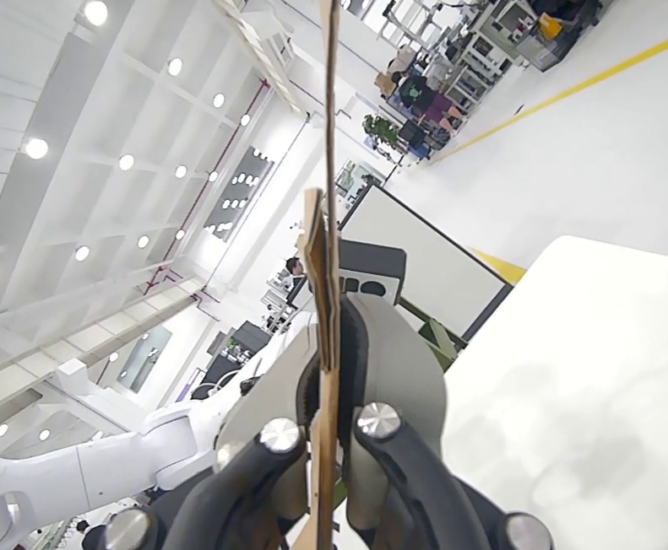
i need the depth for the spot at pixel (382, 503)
0.081 metres
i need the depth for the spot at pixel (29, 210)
4.716 metres
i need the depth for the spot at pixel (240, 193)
6.824 metres
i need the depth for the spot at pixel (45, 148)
4.473 metres
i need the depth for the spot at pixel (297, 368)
0.102 metres
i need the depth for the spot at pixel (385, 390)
0.095 metres
